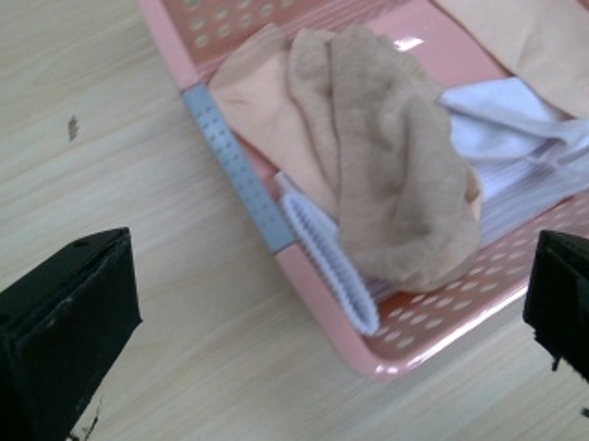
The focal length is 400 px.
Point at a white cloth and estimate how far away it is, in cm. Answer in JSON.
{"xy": [541, 155], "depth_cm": 23.2}
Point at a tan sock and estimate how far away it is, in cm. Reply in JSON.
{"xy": [552, 45], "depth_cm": 27.3}
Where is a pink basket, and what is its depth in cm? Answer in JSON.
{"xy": [200, 28], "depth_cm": 22.8}
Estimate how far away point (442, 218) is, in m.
0.201
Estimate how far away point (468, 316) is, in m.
0.164
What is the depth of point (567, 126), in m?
0.232
